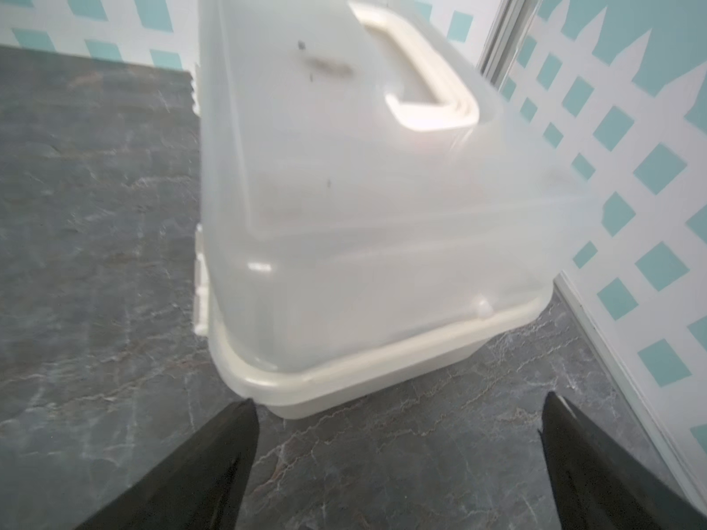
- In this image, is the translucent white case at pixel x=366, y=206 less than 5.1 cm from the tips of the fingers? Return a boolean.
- false
